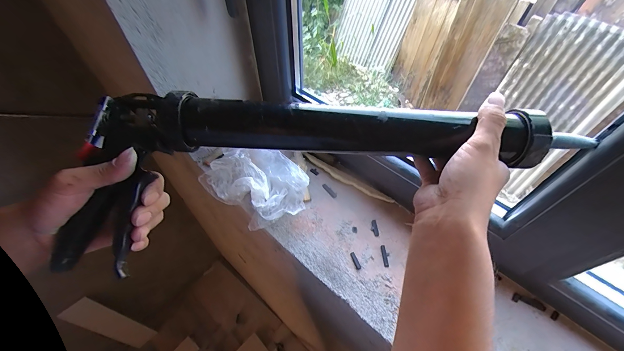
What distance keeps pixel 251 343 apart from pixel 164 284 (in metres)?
0.819

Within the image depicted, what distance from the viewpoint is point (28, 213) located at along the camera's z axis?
0.245 meters

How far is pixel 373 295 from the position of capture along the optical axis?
46.2 centimetres

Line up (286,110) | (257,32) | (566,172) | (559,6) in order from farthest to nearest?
(559,6)
(257,32)
(566,172)
(286,110)

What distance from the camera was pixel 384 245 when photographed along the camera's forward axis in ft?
1.688

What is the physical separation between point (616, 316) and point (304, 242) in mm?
485

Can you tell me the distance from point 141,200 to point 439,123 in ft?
1.012

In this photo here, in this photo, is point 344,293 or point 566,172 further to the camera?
point 344,293

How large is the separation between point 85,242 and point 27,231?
0.045 m

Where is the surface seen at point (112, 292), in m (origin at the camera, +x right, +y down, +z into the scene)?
(-1.322, 0.774, 1.760)

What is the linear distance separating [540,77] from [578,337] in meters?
2.370

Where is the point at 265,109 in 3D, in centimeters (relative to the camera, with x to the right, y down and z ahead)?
(-4.7, -6.7, 26.9)

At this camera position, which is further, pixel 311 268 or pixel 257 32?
pixel 257 32

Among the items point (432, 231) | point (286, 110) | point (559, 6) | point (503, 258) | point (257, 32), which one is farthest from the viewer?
point (559, 6)

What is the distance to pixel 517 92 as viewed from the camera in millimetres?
2210

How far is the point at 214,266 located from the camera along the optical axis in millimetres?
2372

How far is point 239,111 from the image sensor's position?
0.270 m

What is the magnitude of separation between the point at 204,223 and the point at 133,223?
143.1cm

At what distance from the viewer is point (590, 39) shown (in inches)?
72.00

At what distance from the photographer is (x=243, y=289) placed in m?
2.291

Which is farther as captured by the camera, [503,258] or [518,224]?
[503,258]

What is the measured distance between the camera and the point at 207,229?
162.2 centimetres

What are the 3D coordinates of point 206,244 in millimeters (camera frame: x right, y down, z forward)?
(-761, 496, 1907)
